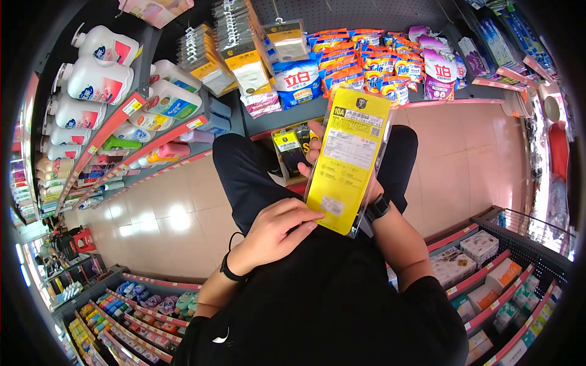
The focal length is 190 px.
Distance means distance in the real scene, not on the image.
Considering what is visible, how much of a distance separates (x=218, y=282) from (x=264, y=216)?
17.8 centimetres

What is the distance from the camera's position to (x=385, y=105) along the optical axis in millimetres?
251

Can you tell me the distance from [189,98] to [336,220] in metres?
0.548

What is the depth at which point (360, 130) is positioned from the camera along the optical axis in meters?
0.274

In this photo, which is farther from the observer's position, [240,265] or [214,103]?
[214,103]

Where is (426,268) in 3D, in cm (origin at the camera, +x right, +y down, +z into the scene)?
(25.9, 16.8, 27.9)

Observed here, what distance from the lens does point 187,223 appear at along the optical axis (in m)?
1.289

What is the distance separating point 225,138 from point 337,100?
1.391 ft

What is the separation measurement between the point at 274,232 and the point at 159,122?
577 millimetres

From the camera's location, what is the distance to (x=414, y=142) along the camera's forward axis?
51.1 cm

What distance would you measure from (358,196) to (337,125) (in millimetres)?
119

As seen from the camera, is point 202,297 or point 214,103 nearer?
point 202,297

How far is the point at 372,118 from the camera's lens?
26.2 cm

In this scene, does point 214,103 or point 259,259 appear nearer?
point 259,259

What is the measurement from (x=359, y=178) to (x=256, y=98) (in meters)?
0.718

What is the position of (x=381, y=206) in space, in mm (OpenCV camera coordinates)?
(163, 43, 331)

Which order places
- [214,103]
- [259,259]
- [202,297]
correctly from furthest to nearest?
[214,103] > [202,297] > [259,259]

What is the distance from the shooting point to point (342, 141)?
11.36 inches

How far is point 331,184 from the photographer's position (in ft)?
1.009

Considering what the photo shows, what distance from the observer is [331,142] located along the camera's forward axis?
11.63 inches

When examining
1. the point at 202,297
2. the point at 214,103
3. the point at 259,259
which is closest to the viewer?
the point at 259,259

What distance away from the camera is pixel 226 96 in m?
0.807

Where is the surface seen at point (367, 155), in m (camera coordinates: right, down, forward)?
(0.111, -0.044, 0.275)
